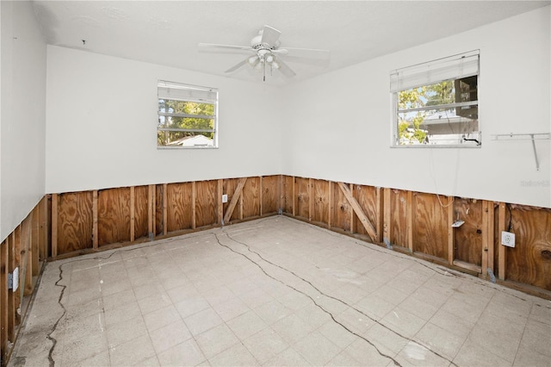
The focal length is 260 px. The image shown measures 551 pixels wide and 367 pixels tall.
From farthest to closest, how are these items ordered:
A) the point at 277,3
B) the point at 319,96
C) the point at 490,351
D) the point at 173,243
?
the point at 319,96, the point at 173,243, the point at 277,3, the point at 490,351

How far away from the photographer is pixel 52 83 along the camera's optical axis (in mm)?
3395

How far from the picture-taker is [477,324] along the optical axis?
221 cm

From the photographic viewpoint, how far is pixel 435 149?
3.40m

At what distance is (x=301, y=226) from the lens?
511 centimetres

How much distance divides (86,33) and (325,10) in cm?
276

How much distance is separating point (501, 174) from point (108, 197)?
509 centimetres

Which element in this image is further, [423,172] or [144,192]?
[144,192]

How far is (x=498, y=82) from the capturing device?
2869mm

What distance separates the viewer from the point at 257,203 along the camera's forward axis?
5.63 metres

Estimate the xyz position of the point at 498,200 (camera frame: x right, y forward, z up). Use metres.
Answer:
(2.48, 2.93, -0.19)

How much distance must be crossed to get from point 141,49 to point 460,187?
4492mm

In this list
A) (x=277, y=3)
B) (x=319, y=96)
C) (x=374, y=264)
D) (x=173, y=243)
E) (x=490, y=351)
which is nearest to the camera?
(x=490, y=351)

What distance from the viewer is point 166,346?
195 cm

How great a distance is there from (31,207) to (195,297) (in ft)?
5.79

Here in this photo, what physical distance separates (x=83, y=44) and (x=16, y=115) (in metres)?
1.94

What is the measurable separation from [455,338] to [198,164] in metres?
4.17

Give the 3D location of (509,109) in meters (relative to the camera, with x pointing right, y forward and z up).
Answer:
(2.49, 2.81, 0.78)

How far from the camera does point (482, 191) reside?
3.04 m

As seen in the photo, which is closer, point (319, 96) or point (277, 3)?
point (277, 3)

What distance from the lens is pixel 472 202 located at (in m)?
3.18

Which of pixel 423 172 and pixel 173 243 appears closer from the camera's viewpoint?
pixel 423 172

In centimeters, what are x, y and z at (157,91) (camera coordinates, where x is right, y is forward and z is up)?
(-190, 424, 147)
